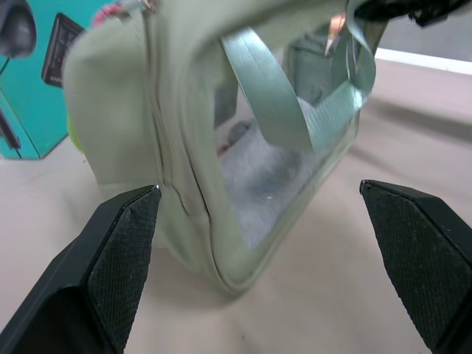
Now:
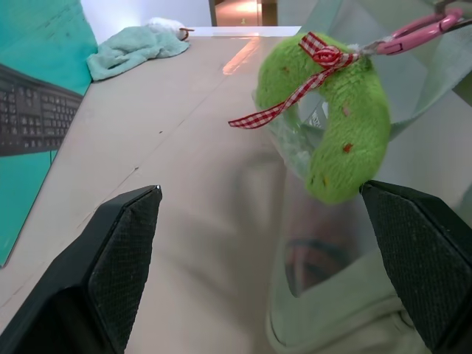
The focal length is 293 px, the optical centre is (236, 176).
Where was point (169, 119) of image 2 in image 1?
hidden
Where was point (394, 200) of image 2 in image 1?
on the gripper
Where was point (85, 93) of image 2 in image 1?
hidden
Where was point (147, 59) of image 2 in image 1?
hidden
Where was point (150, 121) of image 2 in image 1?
hidden
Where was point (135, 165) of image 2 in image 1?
hidden
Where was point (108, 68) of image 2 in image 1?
hidden
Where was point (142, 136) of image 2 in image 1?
hidden
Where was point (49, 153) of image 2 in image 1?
hidden
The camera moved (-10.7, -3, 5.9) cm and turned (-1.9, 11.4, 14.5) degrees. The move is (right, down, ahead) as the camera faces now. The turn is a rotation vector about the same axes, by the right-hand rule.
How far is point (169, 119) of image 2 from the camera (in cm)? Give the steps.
Match in image 1: hidden, so can't triangulate
Depth by eye ≈ 37.1 cm
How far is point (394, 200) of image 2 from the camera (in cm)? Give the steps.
Match in image 1: it moves with the camera, so can't triangulate
Depth by eye ≈ 8.0 cm
